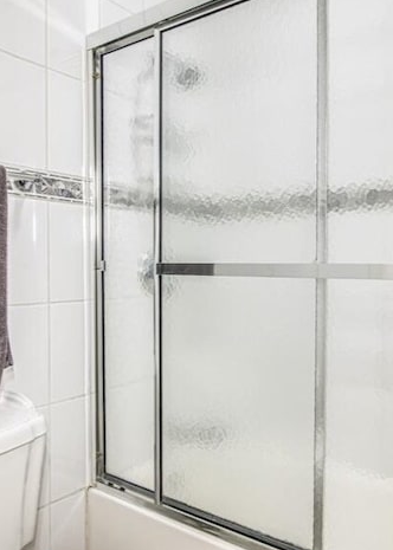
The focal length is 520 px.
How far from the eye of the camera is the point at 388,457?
1.09 meters

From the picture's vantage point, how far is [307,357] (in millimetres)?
1194

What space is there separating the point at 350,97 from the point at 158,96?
21.8 inches

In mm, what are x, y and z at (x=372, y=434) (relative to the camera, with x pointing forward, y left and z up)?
(1116, -369, -338)

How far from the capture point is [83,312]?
159cm

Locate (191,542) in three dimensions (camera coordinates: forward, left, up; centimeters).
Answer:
(134, 2, -70)

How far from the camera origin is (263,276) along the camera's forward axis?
125 cm

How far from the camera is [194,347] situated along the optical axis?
1396 mm

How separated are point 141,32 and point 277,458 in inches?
47.7

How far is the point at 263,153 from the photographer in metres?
1.25

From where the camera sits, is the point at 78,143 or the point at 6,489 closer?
the point at 6,489

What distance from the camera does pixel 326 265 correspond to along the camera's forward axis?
115 centimetres

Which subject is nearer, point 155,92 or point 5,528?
point 5,528

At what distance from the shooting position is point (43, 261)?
1448mm

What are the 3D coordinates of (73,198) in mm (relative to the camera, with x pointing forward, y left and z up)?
(1546, 373, 233)

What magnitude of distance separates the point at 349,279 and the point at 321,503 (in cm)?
51

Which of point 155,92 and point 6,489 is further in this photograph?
point 155,92

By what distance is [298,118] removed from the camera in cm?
119

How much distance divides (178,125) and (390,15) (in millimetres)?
566

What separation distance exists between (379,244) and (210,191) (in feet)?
1.49

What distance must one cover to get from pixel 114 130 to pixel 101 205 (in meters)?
0.23
